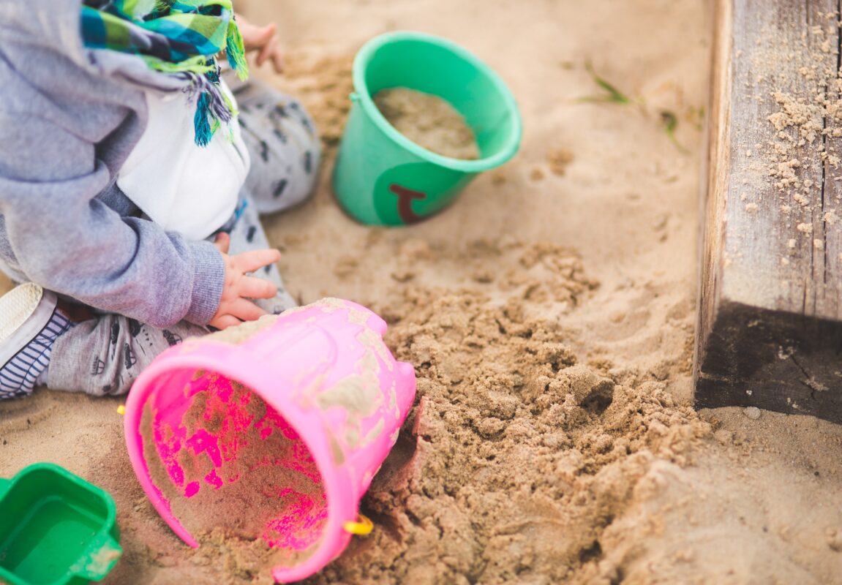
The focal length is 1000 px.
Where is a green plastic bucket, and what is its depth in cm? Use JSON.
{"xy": [396, 158], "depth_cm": 86.8}
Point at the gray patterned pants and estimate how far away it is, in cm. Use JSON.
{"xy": [262, 194], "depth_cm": 91.4}
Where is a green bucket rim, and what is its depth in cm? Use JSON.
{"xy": [412, 145], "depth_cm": 84.6}
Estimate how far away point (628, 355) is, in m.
0.803
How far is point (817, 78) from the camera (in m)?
0.763
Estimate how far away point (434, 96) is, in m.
0.980
